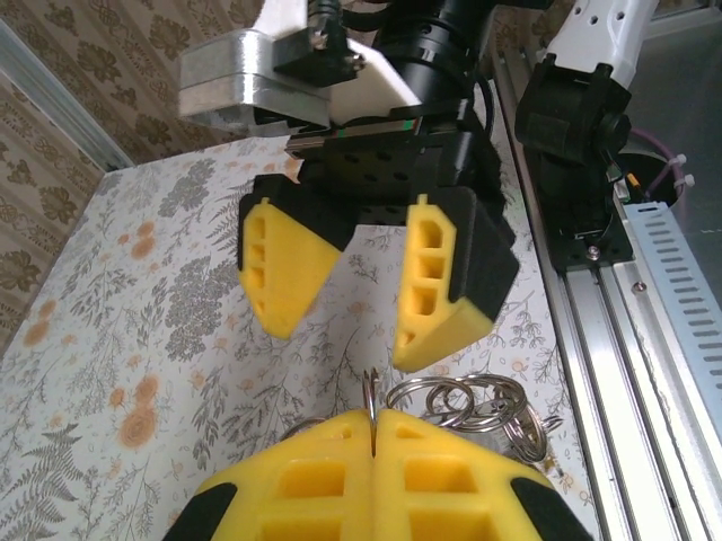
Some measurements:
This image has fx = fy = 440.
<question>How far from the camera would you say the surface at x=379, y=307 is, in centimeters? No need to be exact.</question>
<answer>47 centimeters</answer>
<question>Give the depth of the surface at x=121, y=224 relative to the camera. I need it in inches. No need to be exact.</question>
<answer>28 inches</answer>
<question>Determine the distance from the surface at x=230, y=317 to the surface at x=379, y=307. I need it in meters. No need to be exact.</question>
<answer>0.18 meters</answer>
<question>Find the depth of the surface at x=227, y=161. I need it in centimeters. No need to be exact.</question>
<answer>72 centimeters</answer>
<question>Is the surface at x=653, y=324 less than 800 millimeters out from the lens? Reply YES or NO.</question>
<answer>YES</answer>
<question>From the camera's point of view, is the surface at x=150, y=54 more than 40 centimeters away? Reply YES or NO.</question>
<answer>YES</answer>
